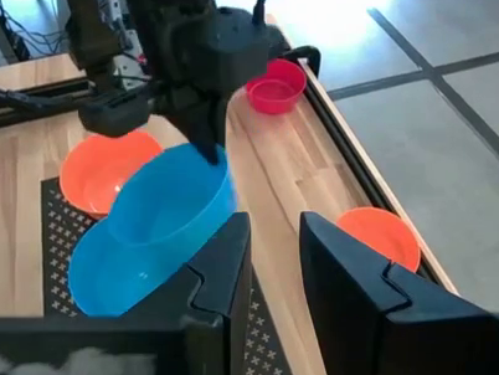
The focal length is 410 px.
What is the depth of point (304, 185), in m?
0.66
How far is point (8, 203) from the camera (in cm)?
64.7
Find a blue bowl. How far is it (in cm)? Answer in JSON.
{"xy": [174, 206], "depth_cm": 40.0}
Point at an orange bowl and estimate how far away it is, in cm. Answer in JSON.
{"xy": [373, 225], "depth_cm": 58.3}
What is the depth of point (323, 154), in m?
0.70
